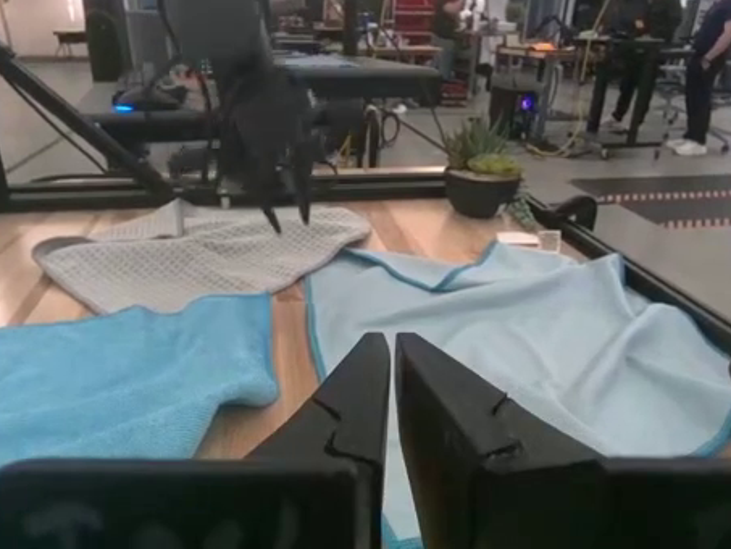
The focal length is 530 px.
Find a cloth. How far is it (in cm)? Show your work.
Location: (128, 267)
Edge pixels: (53, 280), (362, 219)
Span in the image = √((362 - 53)² + (280 - 219)²) = 315 px
Physical span ≈ 34.5 cm
Depth = focal length × physical span / span in the image = 530 × 34.5 / 315 = 58.0 cm
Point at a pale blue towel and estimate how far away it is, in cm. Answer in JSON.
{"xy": [604, 360], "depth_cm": 40.9}
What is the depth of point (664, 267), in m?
2.631
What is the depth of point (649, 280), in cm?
51.4
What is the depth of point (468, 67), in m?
4.021
